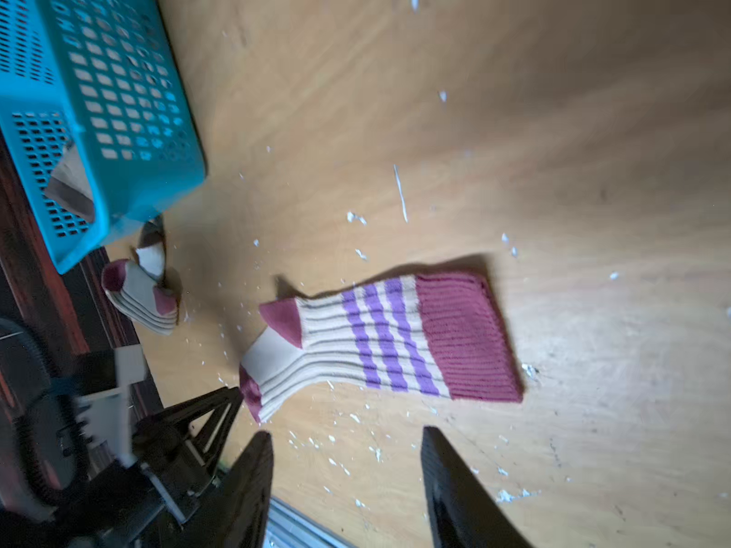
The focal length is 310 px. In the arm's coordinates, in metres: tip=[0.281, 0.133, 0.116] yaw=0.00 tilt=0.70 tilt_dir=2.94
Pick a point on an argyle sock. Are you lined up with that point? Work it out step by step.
Argyle sock: at (408, 334)
Where the gripper would land if it went straight down: (462, 317)
Error right in the picture ~ -0.033 m
Error up in the picture ~ -0.023 m
Picture right, in the arm's axes = (cos(yaw), sin(yaw)) = (cos(0.00), sin(0.00)) = (1.000, 0.000)
Picture up, in the arm's axes = (-sin(yaw), cos(yaw)) = (0.000, 1.000)
Move = error right * picture right + error up * picture up = -0.033 * (1.000, 0.000) + (-0.023) * (0.000, 1.000) = (-0.033, -0.023) m
New position = tip + move = (0.281, 0.133) + (-0.033, -0.023) = (0.248, 0.110) m
Length of the move = sqrt((-0.033)**2 + (-0.023)**2) = 0.040 m
Lined up (within 0.02 m)? 0.040 >= 0.02, so no
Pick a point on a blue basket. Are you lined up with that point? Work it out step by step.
Blue basket: at (79, 69)
Where the gripper would land if it went straight down: (462, 317)
Error right in the picture ~ -0.246 m
Error up in the picture ~ 0.133 m
Picture right, in the arm's axes = (cos(yaw), sin(yaw)) = (cos(0.00), sin(0.00)) = (1.000, 0.000)
Picture up, in the arm's axes = (-sin(yaw), cos(yaw)) = (0.000, 1.000)
Move = error right * picture right + error up * picture up = -0.246 * (1.000, 0.000) + 0.133 * (0.000, 1.000) = (-0.246, 0.133) m
New position = tip + move = (0.281, 0.133) + (-0.246, 0.133) = (0.035, 0.266) m
Length of the move = sqrt((-0.246)**2 + 0.133**2) = 0.280 m
Lined up (within 0.02 m)? 0.280 >= 0.02, so no
